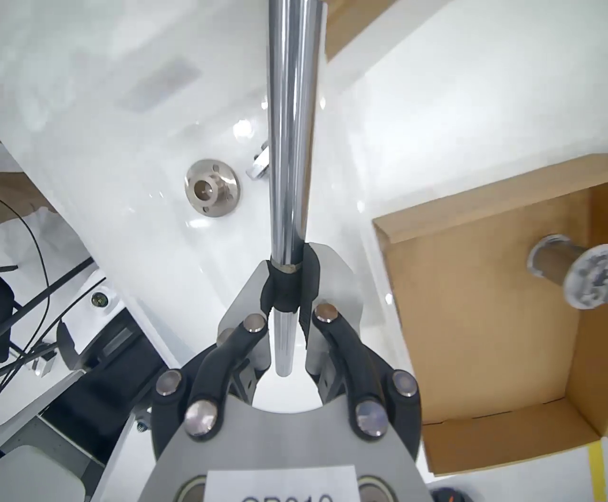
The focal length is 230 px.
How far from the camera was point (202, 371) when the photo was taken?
6.8 centimetres

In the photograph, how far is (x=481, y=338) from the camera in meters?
0.26

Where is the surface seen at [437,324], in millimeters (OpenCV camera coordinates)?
(158, 91, 257)

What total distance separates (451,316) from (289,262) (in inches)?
9.35

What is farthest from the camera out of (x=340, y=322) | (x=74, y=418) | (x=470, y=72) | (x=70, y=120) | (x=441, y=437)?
(x=74, y=418)

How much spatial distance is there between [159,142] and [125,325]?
2.239 ft

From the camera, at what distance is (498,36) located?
0.16 m

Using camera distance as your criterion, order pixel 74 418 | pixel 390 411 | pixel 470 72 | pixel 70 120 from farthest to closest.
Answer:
pixel 74 418, pixel 70 120, pixel 470 72, pixel 390 411

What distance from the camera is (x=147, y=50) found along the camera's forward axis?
0.20m

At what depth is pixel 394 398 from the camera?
0.208ft

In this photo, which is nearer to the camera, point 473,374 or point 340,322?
point 340,322

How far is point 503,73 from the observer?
0.17 m

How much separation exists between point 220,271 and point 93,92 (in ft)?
0.78

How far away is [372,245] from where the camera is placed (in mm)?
240

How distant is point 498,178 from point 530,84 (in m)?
0.08

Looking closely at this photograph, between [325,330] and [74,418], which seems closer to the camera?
[325,330]

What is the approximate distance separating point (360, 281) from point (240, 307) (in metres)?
0.19

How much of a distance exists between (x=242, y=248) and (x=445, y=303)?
0.24 metres

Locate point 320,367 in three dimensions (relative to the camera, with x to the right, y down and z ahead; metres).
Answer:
(0.008, 0.047, 0.088)

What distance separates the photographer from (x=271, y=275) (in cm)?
11.4

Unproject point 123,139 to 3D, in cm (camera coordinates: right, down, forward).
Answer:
(-19.2, -11.6, 23.2)

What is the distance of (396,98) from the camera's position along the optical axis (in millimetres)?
191

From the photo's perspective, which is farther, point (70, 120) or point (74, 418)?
point (74, 418)
